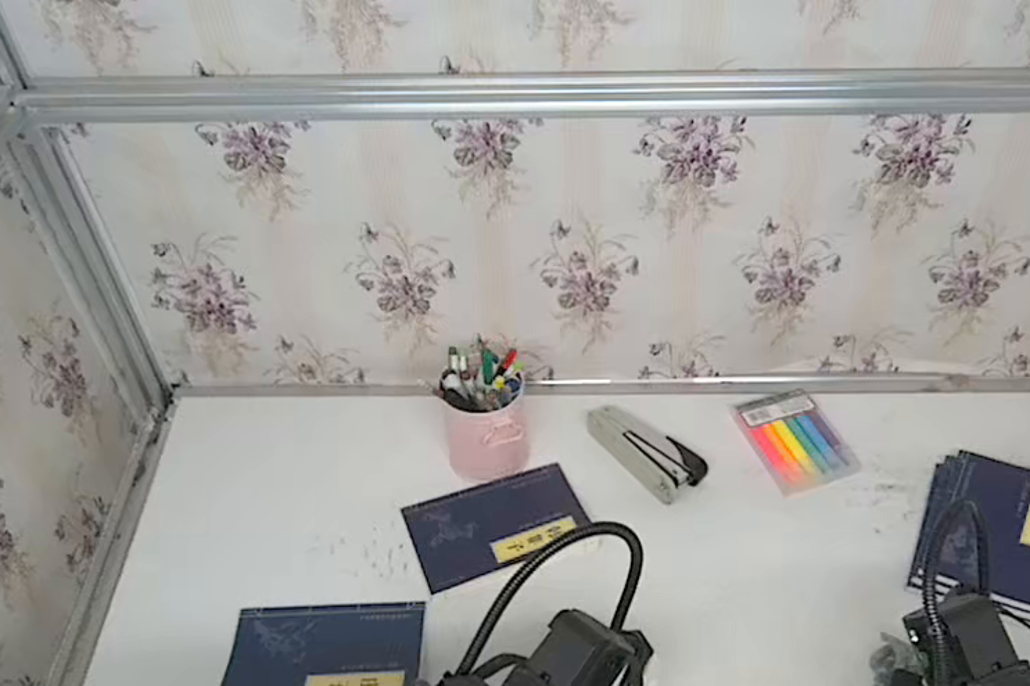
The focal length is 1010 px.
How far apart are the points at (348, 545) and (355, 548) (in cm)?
1.0
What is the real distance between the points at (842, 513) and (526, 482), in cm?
35.5
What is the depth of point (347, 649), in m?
0.992
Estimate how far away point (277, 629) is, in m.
1.010
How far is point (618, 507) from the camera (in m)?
1.125
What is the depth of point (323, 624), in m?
1.015
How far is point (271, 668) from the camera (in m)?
0.977
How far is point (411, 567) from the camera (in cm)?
107.0
